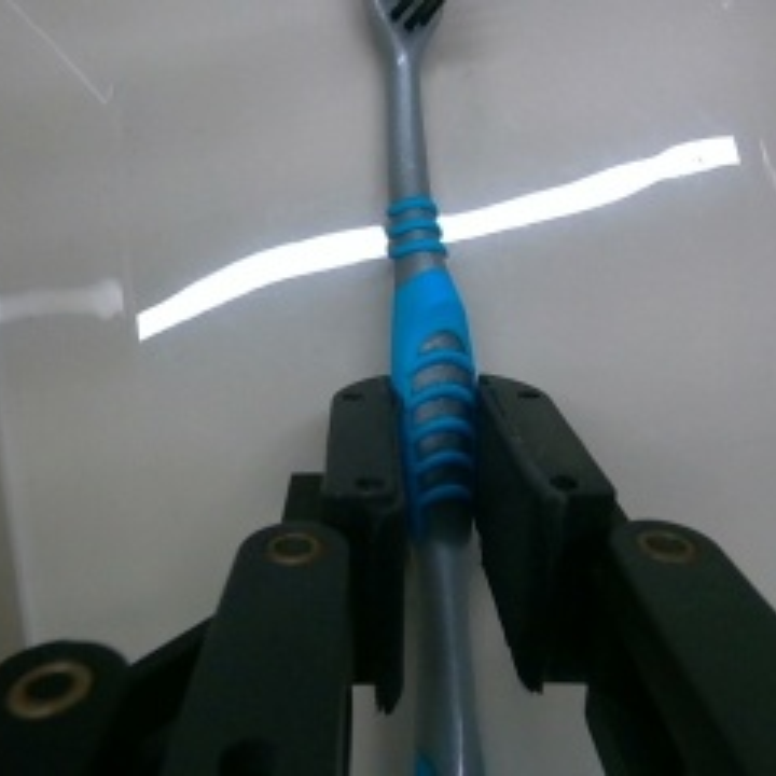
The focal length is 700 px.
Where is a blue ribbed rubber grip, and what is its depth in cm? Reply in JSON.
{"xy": [431, 347], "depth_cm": 9.3}
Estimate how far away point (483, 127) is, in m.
0.117
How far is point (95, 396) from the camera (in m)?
0.118
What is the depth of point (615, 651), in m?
0.068
